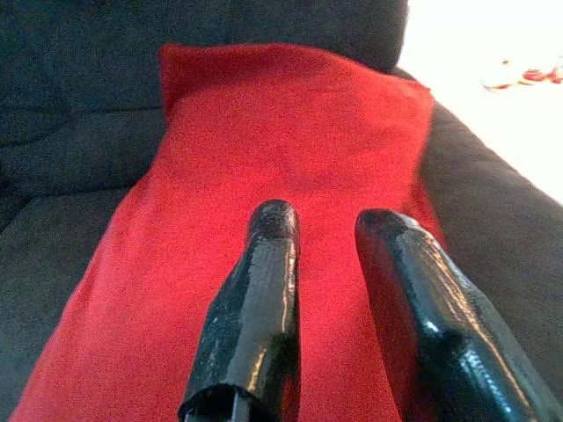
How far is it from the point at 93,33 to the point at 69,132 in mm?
147

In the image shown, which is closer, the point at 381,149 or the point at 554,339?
the point at 554,339

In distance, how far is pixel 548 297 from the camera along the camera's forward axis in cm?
27.6

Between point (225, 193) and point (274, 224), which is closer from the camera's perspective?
point (274, 224)

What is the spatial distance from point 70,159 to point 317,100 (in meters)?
0.387

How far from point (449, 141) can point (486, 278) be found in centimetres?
21.0

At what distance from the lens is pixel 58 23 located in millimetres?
469

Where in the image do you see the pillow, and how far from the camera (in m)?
(289, 122), 0.409 m

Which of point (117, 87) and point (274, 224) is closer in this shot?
point (274, 224)

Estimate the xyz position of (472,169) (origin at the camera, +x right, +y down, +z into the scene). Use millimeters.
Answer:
(220, -49, 401)

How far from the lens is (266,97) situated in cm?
44.9

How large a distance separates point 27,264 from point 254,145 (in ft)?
1.046

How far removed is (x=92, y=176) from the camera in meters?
0.542

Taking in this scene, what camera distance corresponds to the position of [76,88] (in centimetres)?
50.0

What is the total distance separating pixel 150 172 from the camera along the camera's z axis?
40.7cm

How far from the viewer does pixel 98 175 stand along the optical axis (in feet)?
1.777

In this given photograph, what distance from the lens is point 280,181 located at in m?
0.356

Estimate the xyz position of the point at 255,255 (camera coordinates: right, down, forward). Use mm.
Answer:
(-5, 9, 67)
